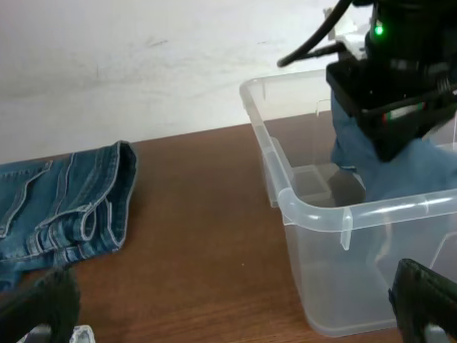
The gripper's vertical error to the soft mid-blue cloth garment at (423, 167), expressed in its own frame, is 3.9 cm down.
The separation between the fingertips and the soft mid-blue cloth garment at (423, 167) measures 20.9 cm.
